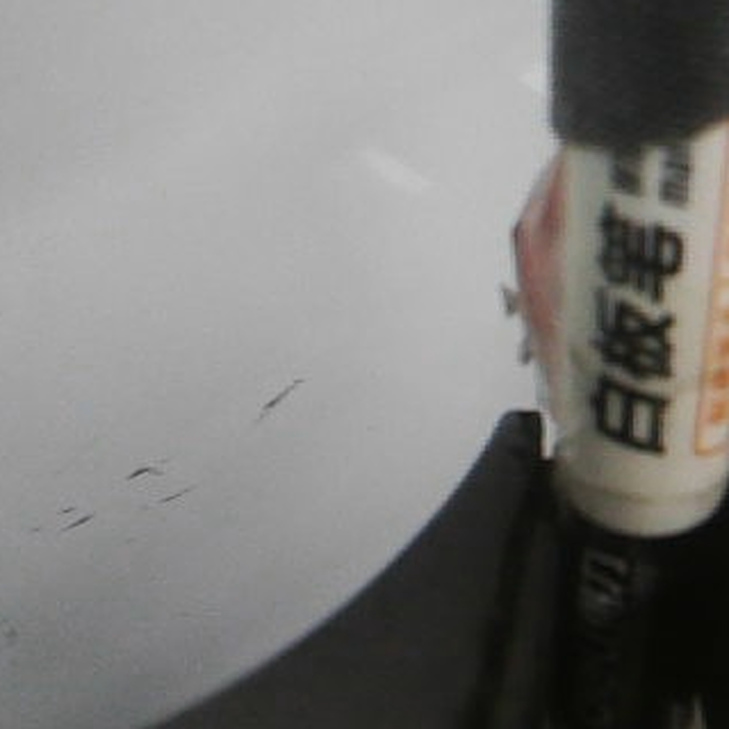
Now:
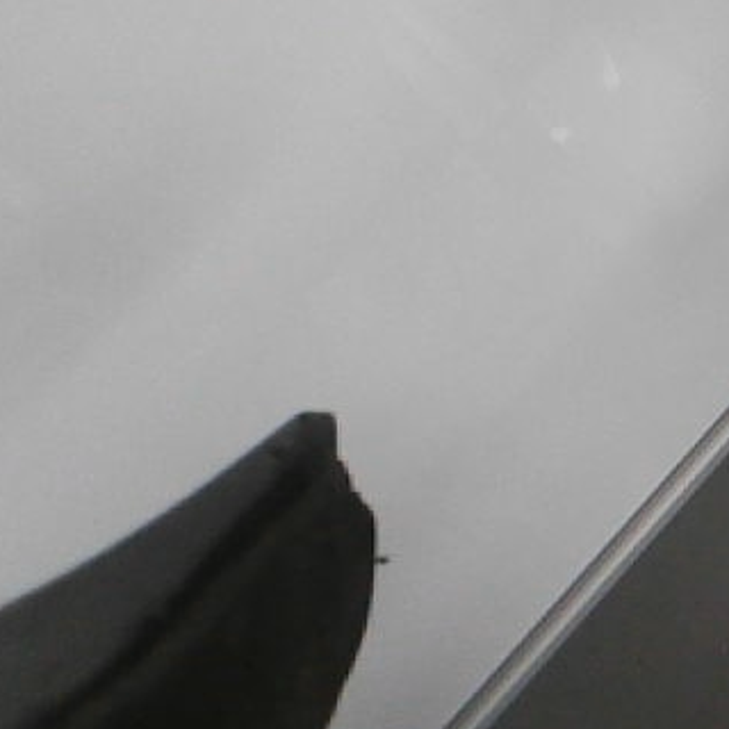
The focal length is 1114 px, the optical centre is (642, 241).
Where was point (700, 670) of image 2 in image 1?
hidden
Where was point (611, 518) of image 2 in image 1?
hidden
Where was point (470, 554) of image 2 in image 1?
hidden
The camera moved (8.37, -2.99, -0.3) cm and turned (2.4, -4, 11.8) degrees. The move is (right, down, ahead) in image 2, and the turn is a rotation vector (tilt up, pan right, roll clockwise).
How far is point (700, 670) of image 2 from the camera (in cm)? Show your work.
Match in image 1: hidden, so can't triangulate
Depth ≈ 106.8 cm
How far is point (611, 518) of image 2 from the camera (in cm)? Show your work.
Match in image 1: hidden, so can't triangulate
Depth ≈ 42.3 cm
